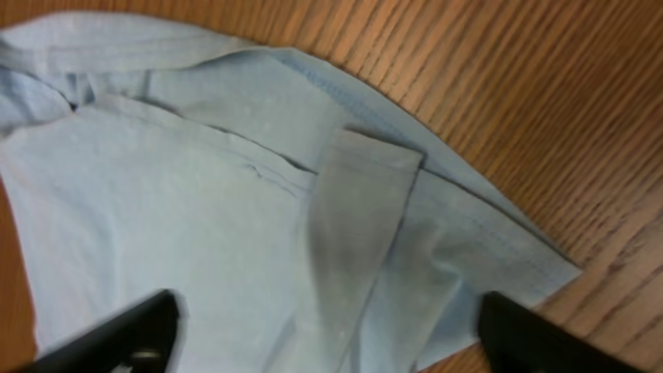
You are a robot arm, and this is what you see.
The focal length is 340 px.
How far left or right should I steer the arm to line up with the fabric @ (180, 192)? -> Maybe 9 centimeters left.
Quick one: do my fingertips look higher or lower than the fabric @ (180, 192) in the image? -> The fingertips are lower in the image.
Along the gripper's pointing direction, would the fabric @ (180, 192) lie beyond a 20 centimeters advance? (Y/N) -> N
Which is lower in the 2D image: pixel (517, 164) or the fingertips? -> The fingertips are lower in the 2D image.
